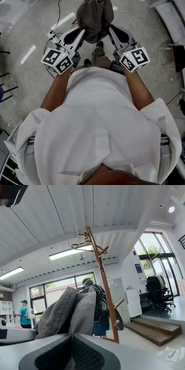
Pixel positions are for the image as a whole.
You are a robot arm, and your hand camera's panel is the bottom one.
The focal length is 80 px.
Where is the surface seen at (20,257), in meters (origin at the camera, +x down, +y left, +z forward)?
(-0.678, 1.999, 1.840)

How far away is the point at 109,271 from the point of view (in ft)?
12.97

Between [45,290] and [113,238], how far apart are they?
12.352ft

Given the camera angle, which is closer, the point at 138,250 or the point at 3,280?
the point at 3,280

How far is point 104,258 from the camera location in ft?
12.64

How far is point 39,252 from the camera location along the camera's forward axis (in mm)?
2274

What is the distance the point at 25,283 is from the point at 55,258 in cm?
283.4

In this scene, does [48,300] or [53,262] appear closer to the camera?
[53,262]

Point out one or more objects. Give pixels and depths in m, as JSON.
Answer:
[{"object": "wooden coat stand", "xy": [105, 286], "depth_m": 0.558}]

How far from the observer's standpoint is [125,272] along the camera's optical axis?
3.94 meters

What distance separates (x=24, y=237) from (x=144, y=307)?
188.11 inches

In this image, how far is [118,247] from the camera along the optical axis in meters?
3.30

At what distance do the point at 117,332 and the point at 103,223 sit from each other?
2.36 metres

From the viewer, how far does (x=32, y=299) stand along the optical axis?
3613mm

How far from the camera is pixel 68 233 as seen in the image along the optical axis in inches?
80.94

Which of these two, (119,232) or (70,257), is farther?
(70,257)

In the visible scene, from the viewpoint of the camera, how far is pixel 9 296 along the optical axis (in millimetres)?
2914

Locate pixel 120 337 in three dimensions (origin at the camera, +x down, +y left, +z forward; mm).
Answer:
(1637, -881, 1974)
